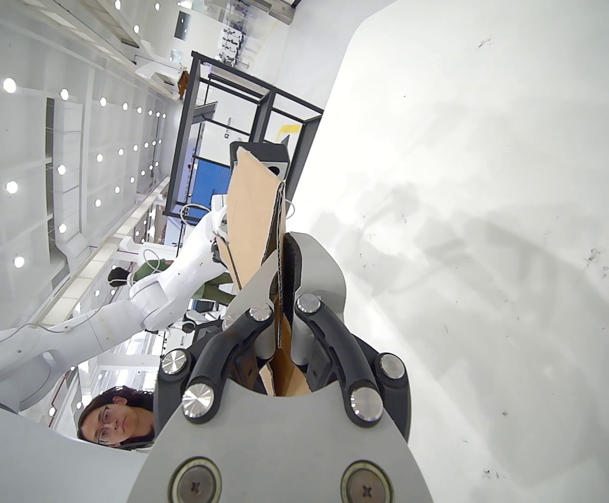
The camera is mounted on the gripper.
Q: Give me the depth of the spot at (x=105, y=47). Use cm. Round it.
A: 348
Q: Give me the depth of the spot at (x=462, y=212). Use cm. Round it.
A: 23
Q: Give me the depth of the spot at (x=165, y=401). Use cm. Round it.
A: 6
Q: Give me the depth of the spot at (x=393, y=164). Use cm. Round it.
A: 33
